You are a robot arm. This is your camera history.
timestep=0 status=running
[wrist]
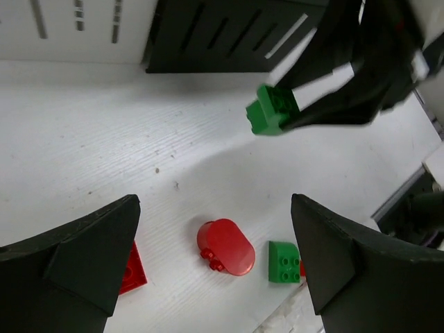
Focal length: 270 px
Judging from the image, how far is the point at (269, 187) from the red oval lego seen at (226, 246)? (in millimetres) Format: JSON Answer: {"answer_mm": 111}
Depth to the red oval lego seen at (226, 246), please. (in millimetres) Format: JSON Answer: {"answer_mm": 276}
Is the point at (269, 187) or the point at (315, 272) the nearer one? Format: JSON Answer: {"answer": "point at (315, 272)"}
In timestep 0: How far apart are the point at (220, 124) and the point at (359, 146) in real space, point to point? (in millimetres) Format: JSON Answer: {"answer_mm": 255}
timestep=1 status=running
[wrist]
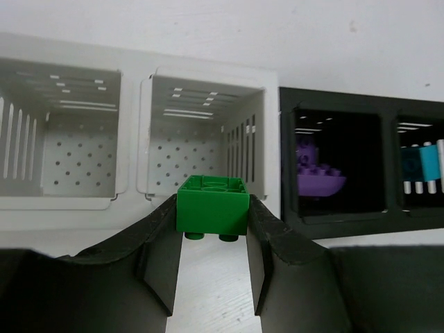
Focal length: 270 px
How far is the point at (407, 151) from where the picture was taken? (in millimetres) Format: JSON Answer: {"answer_mm": 254}
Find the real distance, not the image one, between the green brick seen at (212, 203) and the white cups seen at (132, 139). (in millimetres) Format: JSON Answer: {"answer_mm": 70}
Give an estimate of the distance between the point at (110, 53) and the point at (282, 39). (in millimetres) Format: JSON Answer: {"answer_mm": 253}
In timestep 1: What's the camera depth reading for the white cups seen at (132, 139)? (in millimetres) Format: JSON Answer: {"answer_mm": 157}
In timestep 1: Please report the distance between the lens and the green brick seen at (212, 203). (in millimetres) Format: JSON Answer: {"answer_mm": 119}
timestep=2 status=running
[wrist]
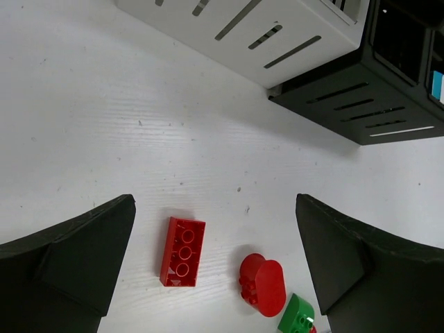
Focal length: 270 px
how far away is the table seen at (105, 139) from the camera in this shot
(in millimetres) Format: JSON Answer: {"answer_mm": 251}
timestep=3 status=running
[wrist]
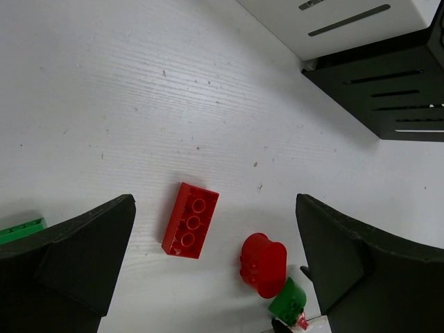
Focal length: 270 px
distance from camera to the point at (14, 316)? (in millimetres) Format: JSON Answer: {"answer_mm": 69}
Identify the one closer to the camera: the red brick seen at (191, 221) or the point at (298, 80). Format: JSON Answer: {"answer": "red brick seen at (191, 221)"}
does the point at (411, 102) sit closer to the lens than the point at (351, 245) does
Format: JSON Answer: {"answer": false}
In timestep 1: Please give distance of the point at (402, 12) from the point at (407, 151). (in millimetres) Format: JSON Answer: {"answer_mm": 285}
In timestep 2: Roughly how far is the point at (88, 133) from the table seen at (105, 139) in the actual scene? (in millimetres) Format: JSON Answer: {"answer_mm": 14}
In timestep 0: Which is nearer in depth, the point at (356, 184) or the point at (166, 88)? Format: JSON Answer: {"answer": "point at (166, 88)"}
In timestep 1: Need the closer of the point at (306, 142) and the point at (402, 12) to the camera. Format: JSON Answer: {"answer": "point at (306, 142)"}
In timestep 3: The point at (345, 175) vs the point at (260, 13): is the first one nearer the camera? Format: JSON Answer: {"answer": false}
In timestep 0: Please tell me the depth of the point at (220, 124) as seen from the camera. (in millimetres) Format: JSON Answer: {"answer_mm": 348}
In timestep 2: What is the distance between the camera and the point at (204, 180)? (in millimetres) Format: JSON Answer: {"answer_mm": 297}
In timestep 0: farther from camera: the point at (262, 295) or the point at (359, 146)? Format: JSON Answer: {"answer": "point at (359, 146)"}
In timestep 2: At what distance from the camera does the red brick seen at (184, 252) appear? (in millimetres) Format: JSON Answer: {"answer_mm": 265}
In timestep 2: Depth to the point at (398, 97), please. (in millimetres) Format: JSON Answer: {"answer_mm": 266}
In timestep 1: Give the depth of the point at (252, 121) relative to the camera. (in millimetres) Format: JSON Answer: {"answer_mm": 200}
